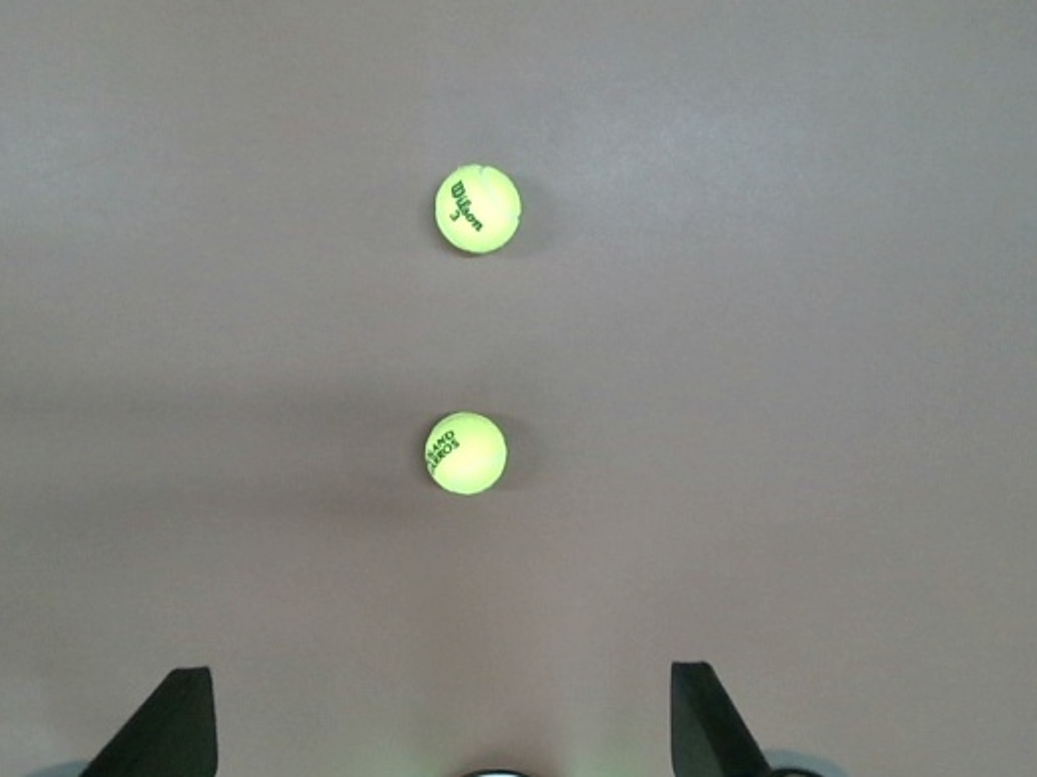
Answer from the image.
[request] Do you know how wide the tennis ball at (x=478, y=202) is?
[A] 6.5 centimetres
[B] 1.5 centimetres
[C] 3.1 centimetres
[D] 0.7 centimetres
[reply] A
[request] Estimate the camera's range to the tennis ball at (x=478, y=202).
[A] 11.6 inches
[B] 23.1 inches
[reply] B
